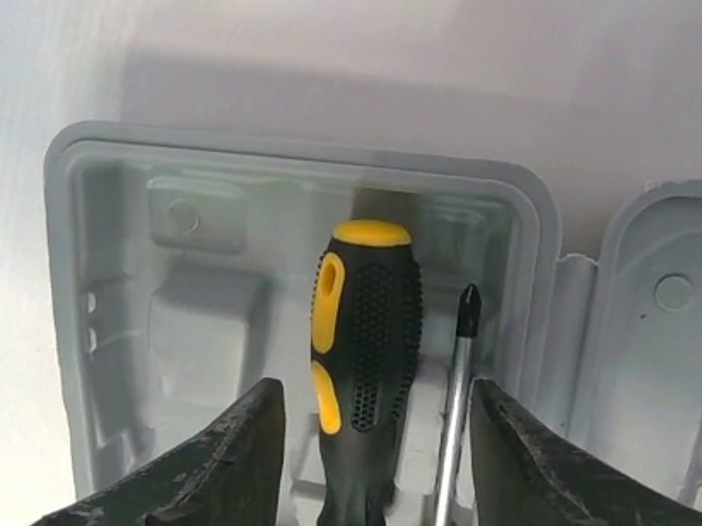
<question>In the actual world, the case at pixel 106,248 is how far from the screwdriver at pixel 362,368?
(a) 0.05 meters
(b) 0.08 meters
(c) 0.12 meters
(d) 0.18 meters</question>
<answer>(b)</answer>
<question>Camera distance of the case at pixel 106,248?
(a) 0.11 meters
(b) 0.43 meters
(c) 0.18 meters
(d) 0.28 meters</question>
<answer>(c)</answer>
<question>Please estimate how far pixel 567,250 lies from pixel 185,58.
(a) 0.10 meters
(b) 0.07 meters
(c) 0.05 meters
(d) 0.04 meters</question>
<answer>(a)</answer>
